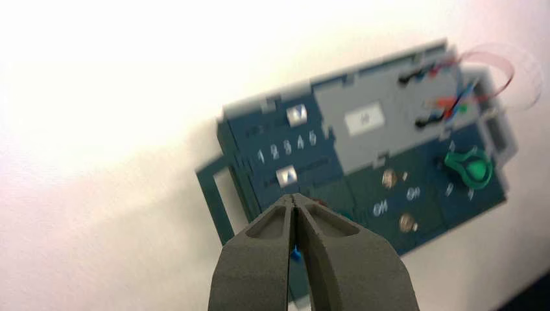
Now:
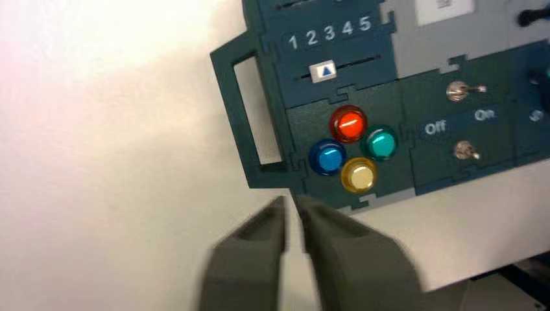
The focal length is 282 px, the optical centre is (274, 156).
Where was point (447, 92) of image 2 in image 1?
[382, 180]
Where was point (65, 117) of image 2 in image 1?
[52, 237]
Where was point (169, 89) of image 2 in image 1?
[155, 200]
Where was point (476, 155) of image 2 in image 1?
[416, 225]
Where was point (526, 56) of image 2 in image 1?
[429, 149]
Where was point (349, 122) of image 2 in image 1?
hidden
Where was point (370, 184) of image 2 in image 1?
hidden
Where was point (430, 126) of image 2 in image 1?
[376, 208]
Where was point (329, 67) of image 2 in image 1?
[290, 171]
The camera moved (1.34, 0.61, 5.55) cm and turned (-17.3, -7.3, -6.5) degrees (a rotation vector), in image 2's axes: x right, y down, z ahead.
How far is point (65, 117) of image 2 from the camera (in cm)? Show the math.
Match in image 1: (52, 237)
Lens distortion: small
With the camera's turn undone = (52, 237) rotated by (17.3, 7.3, 6.5) degrees = (108, 126)
Disparity in x = 108 - 65 = 43 px
Pixels from centre = 108 - 274 = -166 px
Depth = (focal length × move right - pixels from centre × move ahead) / disparity = (282 × 1.34 - (-166) × 5.55) / 43 = (377.88 - (-921.3)) / 43 = 1299.18 / 43 = 30.2 cm
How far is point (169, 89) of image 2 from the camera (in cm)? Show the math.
Match in image 1: (155, 200)
Lens distortion: small
With the camera's turn undone = (155, 200) rotated by (17.3, 7.3, 6.5) degrees = (196, 103)
Disparity in x = 196 - 169 = 27 px
Pixels from centre = 196 - 274 = -78 px
Depth = (focal length × move right - pixels from centre × move ahead) / disparity = (282 × 1.34 - (-78) × 5.55) / 27 = (377.88 - (-432.9)) / 27 = 810.78 / 27 = 30.0 cm
